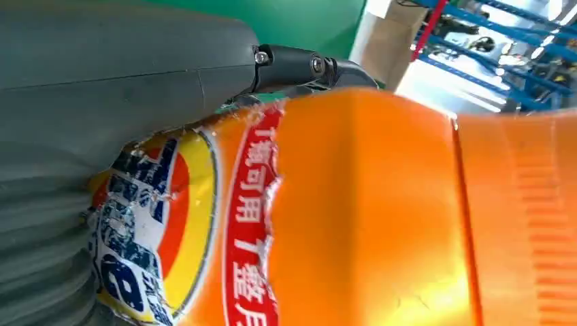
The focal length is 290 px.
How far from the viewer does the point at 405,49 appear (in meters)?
0.971

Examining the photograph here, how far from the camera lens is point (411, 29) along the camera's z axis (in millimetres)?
930

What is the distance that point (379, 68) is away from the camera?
3.523 feet

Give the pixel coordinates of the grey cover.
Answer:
(103,81)

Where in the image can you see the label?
(170, 231)
